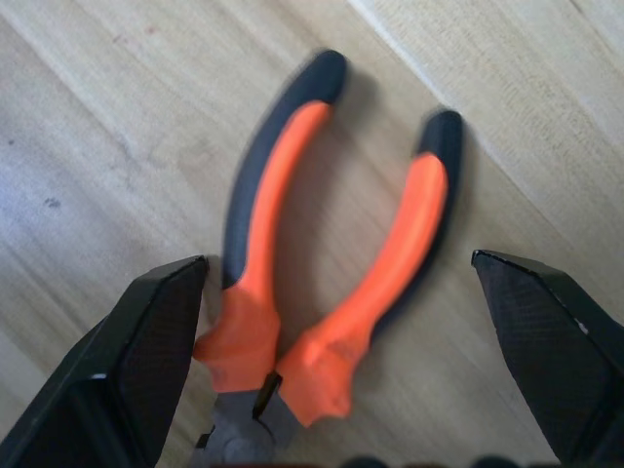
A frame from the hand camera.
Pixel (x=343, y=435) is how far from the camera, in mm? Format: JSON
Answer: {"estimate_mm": 108}
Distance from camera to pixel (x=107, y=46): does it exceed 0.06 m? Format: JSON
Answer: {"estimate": true}
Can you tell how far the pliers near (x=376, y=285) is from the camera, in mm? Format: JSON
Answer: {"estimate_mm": 96}
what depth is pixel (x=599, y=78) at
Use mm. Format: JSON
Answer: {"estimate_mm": 116}
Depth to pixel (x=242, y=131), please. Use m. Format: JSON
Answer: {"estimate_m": 0.108}
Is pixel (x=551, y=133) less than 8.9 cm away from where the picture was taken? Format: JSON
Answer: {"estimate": false}
